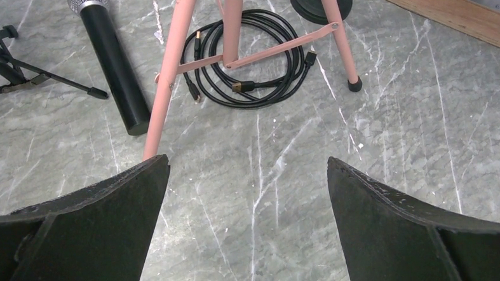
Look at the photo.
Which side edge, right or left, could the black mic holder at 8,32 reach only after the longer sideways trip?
right
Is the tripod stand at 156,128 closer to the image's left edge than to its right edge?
yes
